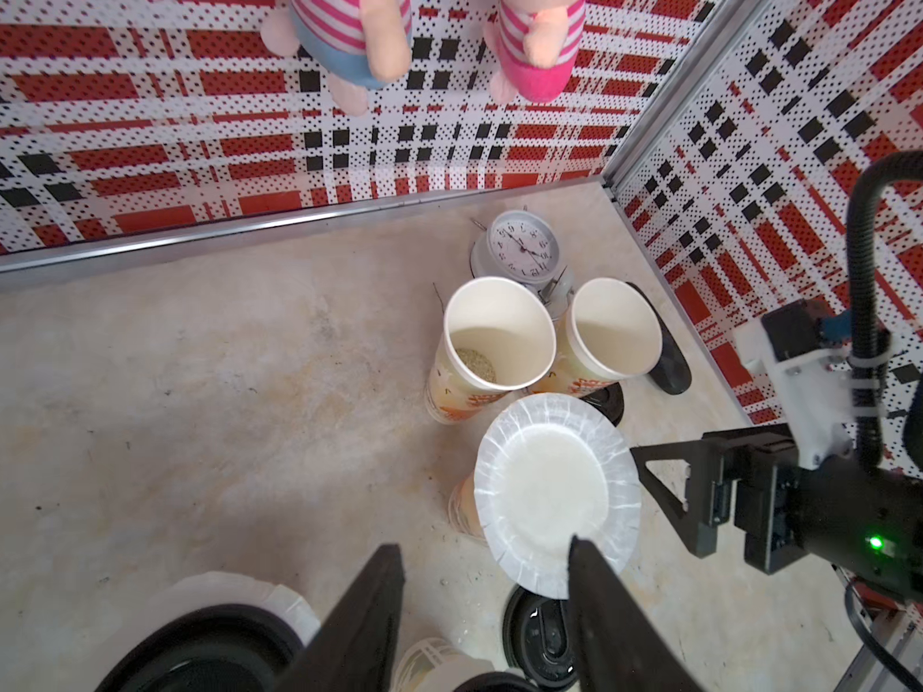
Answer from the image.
I want to know how far the paper plate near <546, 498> is from the camera. Report lengths in mm. A rough figure will do. 258
Which way is the paper plate from the fingertips, left or right, and how far, in mm? A rough figure will do. Positive means left. -42
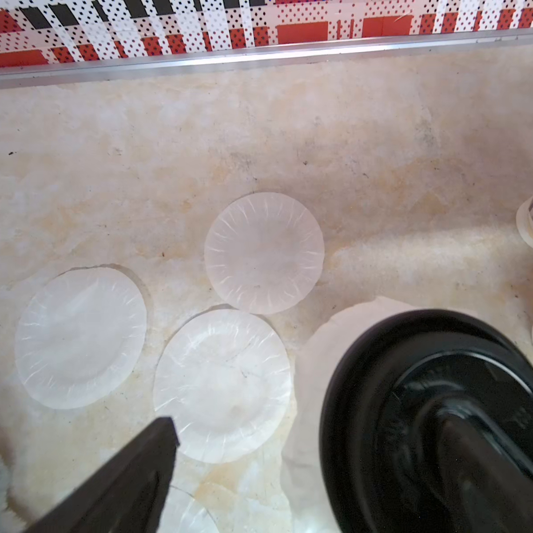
I want to know how far the black lid near <381, 368> is from the camera. Report lengths in mm. A rough figure will do. 100
Which way is the black lid near <381, 368> from the fingertips, left or right, and how far, in mm? A rough figure will do. Use signs: + is left. -25
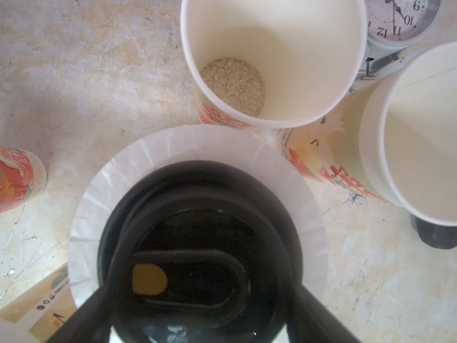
I want to know how far the small white clock near <395, 8> is from the camera. Report lengths in mm. A rough figure will do. 236
Which way is the small white clock near <395, 8> from the fingertips, left or right, and how far, in mm? A rough figure will do. Positive means left. -206
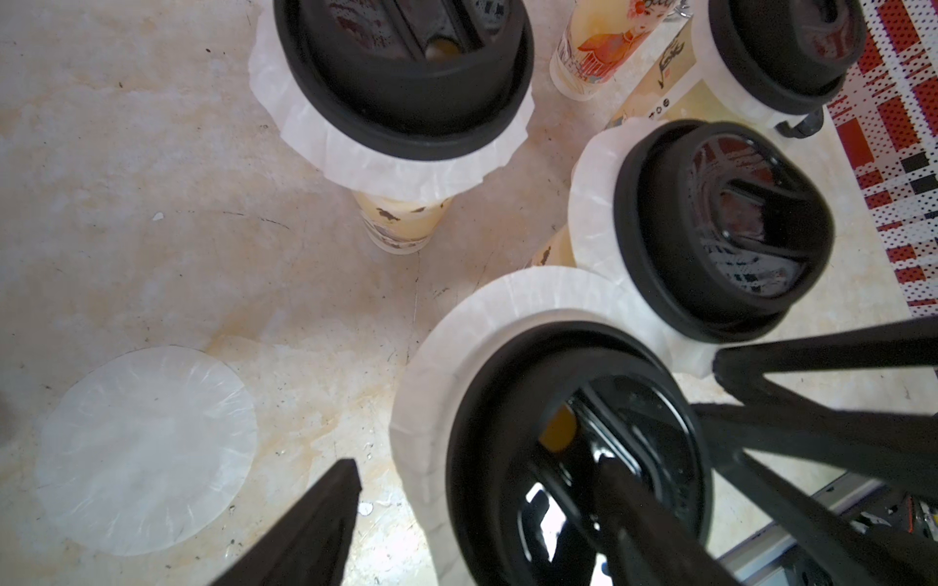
I want to know how far the loose leak-proof paper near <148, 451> is from the camera. Report lengths in mm. A rough figure will do. 215
Which way is the loose leak-proof paper from the fingertips, left or right, and how far, in mm? A rough figure will do. Positive means left. 212
